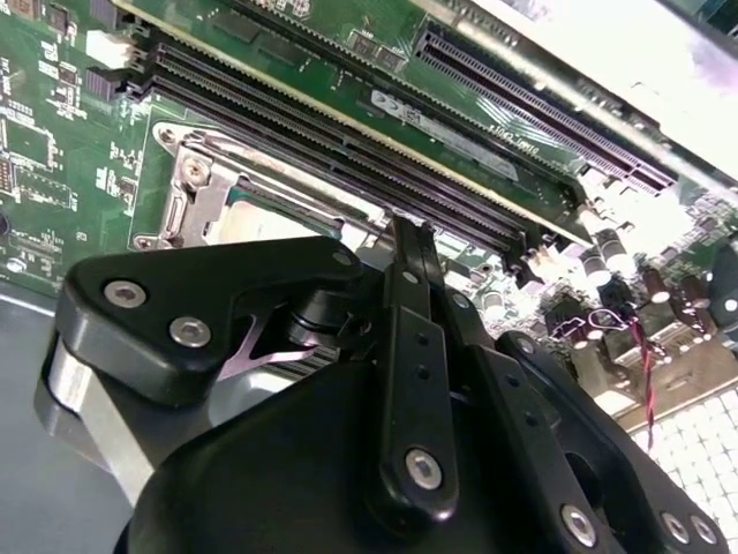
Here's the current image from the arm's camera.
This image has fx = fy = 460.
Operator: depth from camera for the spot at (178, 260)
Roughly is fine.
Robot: The range from the camera to the spot at (178, 260) is 8 cm.
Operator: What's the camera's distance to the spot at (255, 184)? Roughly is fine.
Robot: The spot at (255, 184) lies at roughly 16 cm from the camera.
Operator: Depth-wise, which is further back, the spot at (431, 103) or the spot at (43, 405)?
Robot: Of the spot at (431, 103) and the spot at (43, 405), the one farther from the camera is the spot at (431, 103).
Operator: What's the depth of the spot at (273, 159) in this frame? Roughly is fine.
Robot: The range from the camera to the spot at (273, 159) is 15 cm.
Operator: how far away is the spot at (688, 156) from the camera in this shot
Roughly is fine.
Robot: The spot at (688, 156) lies at roughly 7 cm from the camera.
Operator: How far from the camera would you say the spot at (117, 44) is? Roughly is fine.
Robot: In this image, the depth of the spot at (117, 44) is roughly 12 cm.
